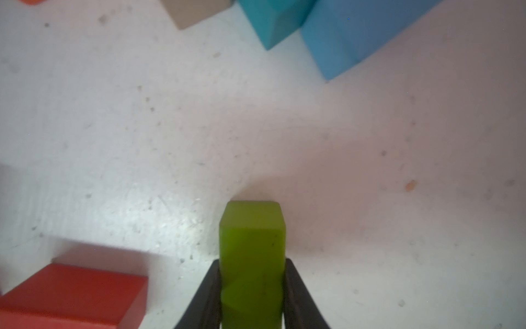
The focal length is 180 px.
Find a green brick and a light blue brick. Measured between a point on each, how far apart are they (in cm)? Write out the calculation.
Green brick: at (253, 223), depth ≈ 8.1 cm
Light blue brick: at (348, 28), depth ≈ 7.1 cm
Offset across the image ≈ 8.2 cm
Depth offset = 8.1 − 7.1 = 1.0 cm
Distance = √(offset across the image² + depth offset²) = √(8.2² + 1.0²) = 8.3 cm
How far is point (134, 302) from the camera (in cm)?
9.9
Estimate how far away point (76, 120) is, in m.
0.096
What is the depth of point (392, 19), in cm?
7.0
